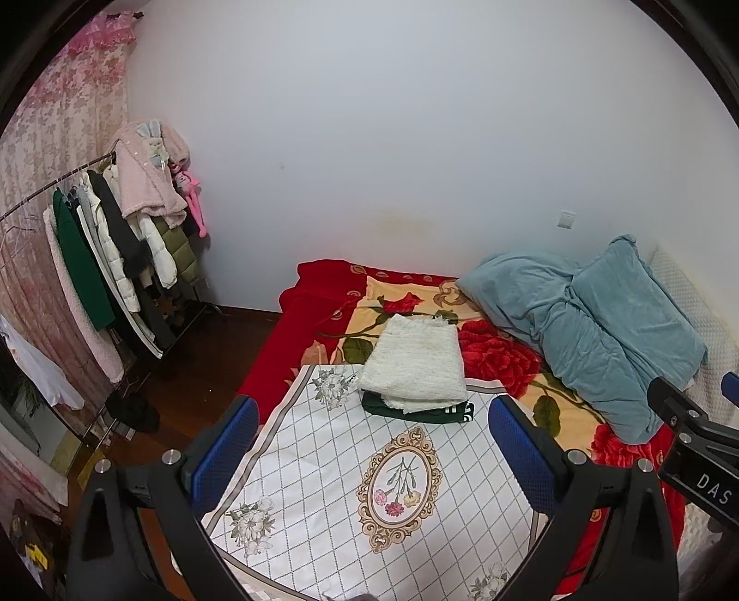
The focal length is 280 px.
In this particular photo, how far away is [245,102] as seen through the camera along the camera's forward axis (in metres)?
0.978

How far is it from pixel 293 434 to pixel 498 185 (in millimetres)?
1313

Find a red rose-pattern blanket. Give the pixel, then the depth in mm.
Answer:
(499, 356), 1041 mm

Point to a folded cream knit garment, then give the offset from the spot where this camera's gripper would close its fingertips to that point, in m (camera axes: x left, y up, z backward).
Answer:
[418,361], offset (-0.137, -0.096, -0.663)

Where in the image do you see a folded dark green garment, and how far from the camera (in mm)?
(424, 416), 830 mm

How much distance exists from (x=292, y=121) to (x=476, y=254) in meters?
1.130

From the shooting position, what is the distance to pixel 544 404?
86.2cm

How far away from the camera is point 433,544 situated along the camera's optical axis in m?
0.525

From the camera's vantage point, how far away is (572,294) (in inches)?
36.55

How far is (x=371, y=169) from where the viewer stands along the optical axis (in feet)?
3.851

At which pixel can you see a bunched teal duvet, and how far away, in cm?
[596,324], 84.8 cm

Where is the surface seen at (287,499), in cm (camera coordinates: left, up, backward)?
(22.6, -50.1, -62.5)

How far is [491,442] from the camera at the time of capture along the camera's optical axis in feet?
2.482

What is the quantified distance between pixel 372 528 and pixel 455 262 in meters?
1.255

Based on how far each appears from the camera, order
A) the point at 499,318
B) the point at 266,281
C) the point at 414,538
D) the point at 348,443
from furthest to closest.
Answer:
the point at 266,281, the point at 499,318, the point at 348,443, the point at 414,538

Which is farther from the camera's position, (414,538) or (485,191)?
(485,191)

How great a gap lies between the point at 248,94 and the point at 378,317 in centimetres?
128.1

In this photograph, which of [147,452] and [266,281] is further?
[266,281]

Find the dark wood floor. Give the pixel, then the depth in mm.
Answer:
[203, 370], 1509 mm

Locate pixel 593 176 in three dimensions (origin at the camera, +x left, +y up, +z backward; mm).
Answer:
(-1081, 676, -919)

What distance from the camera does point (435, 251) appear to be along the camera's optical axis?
1394 millimetres

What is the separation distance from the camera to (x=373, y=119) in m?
1.011
